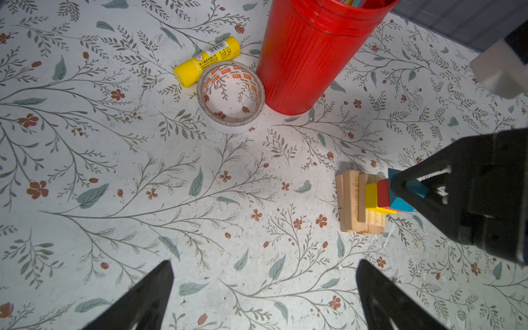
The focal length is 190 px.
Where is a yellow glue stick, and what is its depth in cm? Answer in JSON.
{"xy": [226, 51], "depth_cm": 26.1}
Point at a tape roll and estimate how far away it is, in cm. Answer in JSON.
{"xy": [230, 87], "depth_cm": 27.6}
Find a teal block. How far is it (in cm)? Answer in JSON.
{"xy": [415, 186], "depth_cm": 17.9}
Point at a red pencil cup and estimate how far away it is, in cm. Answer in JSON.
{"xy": [318, 32], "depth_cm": 16.2}
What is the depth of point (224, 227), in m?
0.231
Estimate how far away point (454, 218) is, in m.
0.127
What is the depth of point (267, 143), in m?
0.269
